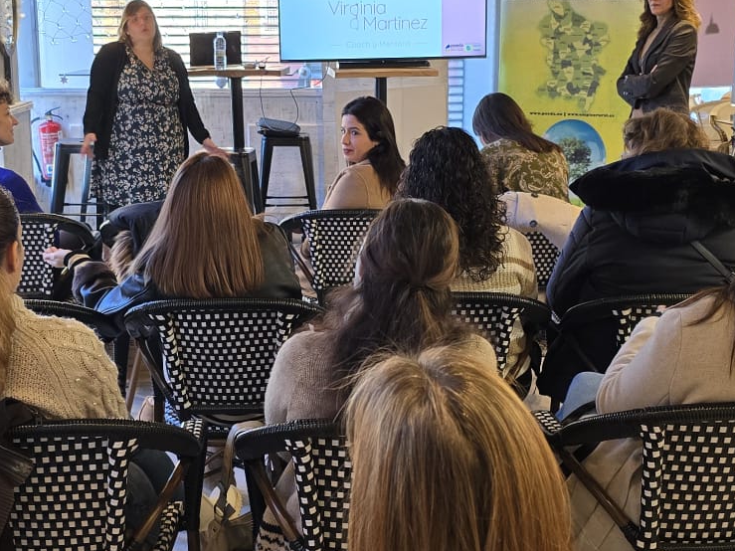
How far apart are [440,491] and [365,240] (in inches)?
54.4

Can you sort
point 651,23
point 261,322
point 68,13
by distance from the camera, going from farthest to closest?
1. point 68,13
2. point 651,23
3. point 261,322

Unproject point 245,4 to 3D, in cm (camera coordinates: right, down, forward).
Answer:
(-86, -190, 850)

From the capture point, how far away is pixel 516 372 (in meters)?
3.10

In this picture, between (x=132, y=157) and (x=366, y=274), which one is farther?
(x=132, y=157)

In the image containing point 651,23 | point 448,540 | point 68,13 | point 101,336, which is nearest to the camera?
point 448,540

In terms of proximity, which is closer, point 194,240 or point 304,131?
point 194,240

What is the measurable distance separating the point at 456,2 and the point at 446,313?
5.63 meters

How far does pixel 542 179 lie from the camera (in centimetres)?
423

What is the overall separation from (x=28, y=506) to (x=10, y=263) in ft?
1.63

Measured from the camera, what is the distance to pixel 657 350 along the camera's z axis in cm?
224

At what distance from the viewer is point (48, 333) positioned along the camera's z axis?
2160 millimetres

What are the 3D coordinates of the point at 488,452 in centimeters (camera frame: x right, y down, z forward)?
(10, 15, 105)

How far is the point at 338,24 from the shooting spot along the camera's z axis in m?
7.60

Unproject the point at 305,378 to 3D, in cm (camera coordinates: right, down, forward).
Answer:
(-12, 19, 225)

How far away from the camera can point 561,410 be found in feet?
10.0

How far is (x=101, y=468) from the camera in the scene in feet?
6.68

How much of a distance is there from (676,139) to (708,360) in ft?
5.40

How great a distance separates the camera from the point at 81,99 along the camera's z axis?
322 inches

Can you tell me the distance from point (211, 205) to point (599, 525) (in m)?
1.25

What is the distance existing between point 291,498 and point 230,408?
81cm

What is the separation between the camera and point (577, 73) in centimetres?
762

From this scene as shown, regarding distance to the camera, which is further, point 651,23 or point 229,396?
point 651,23
